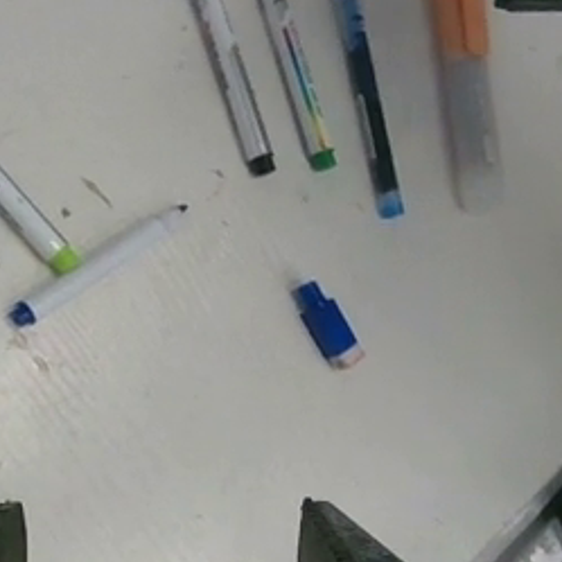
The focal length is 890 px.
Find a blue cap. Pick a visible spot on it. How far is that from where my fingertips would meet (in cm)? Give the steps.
Where the fingertips would meet: pixel (159, 520), depth: about 14.9 cm
Blue cap: pixel (326, 323), depth: about 37.6 cm
Forward = object depth - fingertip depth = 37.6 - 14.9 = 22.7 cm
Right of the fingertips: about 7.1 cm
Down from the fingertips: about -5.6 cm
Distance = sqrt(forward^2 + right^2 + down^2) = sqrt(22.7^2 + 7.1^2 + (-5.6)^2) = 24.4 cm
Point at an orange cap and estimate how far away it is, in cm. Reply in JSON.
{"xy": [461, 10], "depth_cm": 42.3}
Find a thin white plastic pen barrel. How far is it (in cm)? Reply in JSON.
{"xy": [154, 229], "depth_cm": 35.2}
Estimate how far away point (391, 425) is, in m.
0.399
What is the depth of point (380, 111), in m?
0.402
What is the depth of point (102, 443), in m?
0.339
